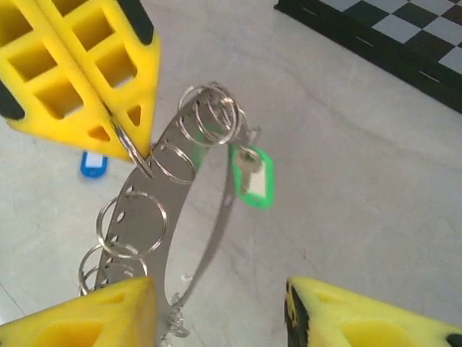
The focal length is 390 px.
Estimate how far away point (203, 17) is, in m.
0.506
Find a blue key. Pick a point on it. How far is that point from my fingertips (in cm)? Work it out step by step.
Where the fingertips would meet: at (221, 297), depth ≈ 9.3 cm
Blue key: at (93, 163), depth ≈ 34.9 cm
Forward = object depth - fingertip depth = 34.9 - 9.3 = 25.6 cm
Right of the fingertips ≈ -11.0 cm
Down from the fingertips ≈ -2.3 cm
Total distance = sqrt(forward^2 + right^2 + down^2) = sqrt(25.6^2 + (-11.0)^2 + (-2.3)^2) = 28.0 cm
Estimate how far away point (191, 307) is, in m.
0.278
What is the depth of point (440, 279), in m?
0.293
